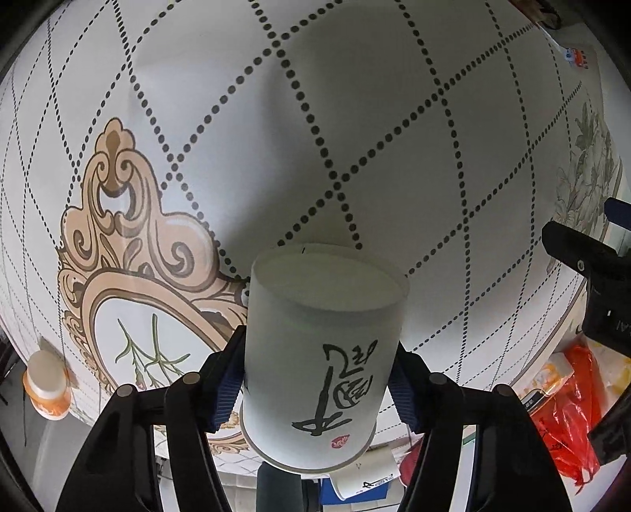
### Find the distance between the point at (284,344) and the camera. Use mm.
Approximately 81 mm.

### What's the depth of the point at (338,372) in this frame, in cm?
Looks like 8.0 cm.

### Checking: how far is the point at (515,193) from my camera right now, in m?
0.097 m from the camera.

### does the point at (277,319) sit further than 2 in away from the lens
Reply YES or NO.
YES

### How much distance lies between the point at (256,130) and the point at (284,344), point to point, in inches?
3.1 in

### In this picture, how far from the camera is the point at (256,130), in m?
That's 0.080 m.

